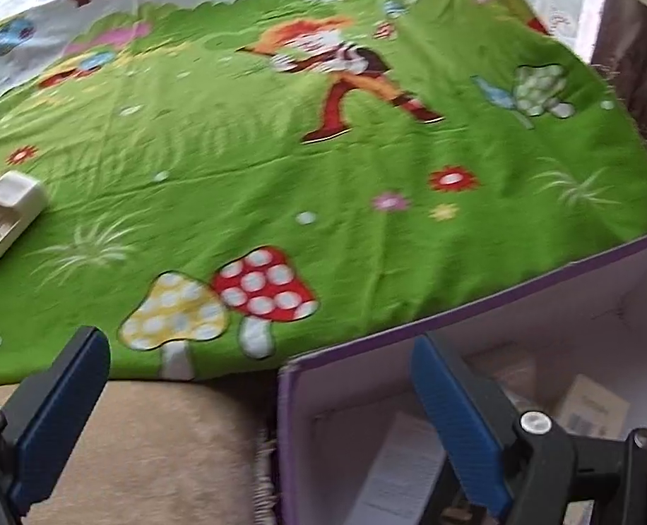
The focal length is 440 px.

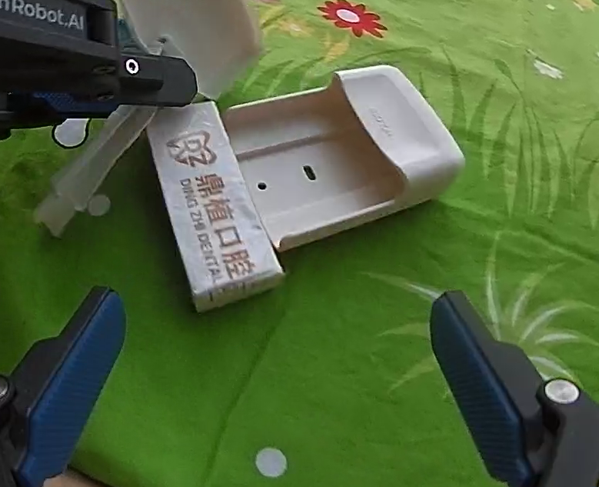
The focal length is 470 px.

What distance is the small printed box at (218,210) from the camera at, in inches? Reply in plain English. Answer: Close to 6.1 inches.
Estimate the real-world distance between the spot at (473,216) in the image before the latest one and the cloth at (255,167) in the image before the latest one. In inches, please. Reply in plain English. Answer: I get 6.2 inches.
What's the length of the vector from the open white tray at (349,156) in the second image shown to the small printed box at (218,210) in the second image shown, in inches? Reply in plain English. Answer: Straight line: 2.3 inches.
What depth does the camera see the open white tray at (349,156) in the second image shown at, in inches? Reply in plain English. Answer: It's roughly 7.1 inches from the lens.
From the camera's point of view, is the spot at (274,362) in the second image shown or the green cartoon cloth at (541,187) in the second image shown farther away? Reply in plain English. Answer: The green cartoon cloth at (541,187) in the second image shown, it's more distant.
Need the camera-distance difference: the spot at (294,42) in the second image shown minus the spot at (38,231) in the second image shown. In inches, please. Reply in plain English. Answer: The gap is 2.6 inches.
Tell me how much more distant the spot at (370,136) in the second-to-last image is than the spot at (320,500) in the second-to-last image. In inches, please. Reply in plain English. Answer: The spot at (370,136) in the second-to-last image is farther by 3.3 inches.
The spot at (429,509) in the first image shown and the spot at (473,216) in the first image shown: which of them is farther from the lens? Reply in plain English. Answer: the spot at (473,216) in the first image shown
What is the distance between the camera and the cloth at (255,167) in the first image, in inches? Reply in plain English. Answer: It's 12.1 inches away.
